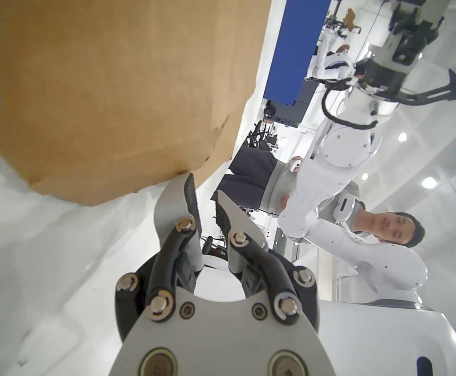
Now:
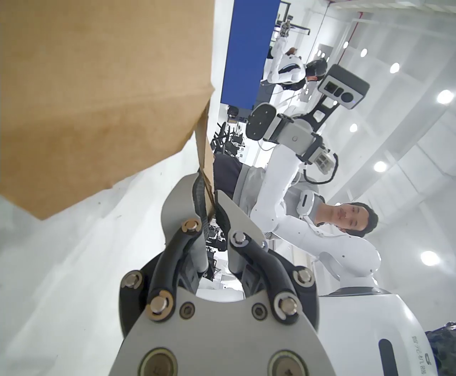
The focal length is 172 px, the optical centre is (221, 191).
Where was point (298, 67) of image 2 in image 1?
[346, 64]
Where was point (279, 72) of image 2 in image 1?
[325, 68]
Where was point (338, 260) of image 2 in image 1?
[379, 271]
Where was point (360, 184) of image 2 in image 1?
[404, 200]
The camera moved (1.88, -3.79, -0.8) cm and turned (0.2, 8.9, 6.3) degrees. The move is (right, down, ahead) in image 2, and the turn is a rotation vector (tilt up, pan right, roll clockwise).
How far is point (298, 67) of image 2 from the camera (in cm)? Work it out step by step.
In image 1: (346, 64)
Lens distortion: too large to triangulate
Depth ≈ 183.4 cm
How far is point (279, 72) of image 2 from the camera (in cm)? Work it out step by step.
In image 1: (325, 68)
Lens distortion: too large to triangulate
Depth ≈ 188.0 cm
